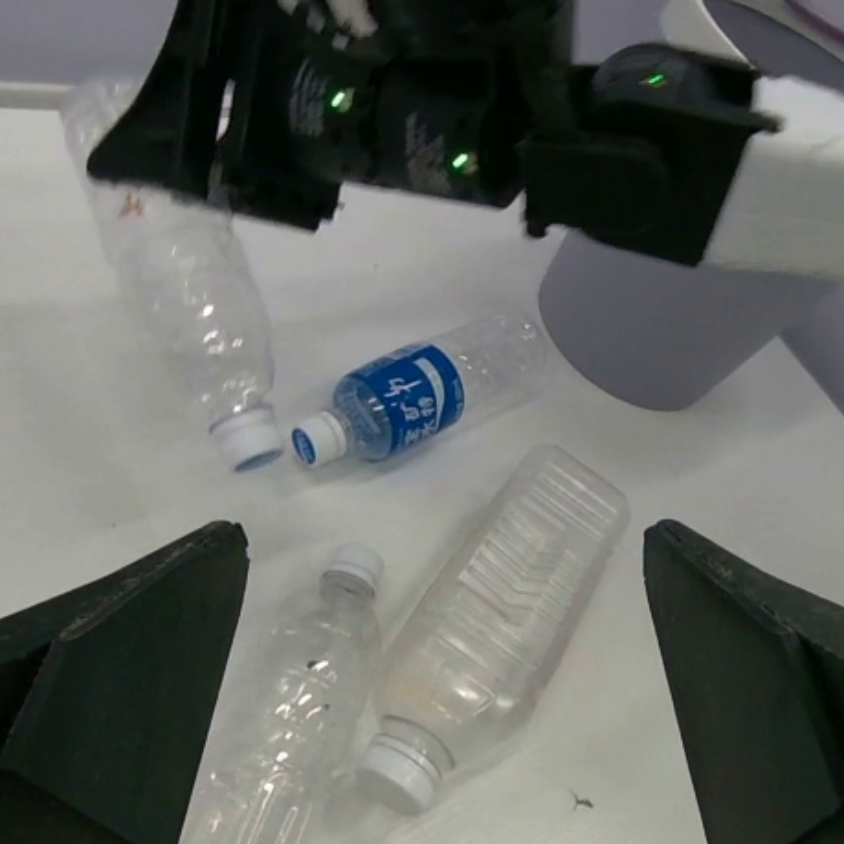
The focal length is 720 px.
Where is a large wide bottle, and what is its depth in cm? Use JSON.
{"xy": [470, 665], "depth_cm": 35.4}
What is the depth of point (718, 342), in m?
0.571
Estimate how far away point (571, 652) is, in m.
0.471
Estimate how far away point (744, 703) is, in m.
0.096
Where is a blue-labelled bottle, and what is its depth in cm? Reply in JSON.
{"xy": [481, 367], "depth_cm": 54.1}
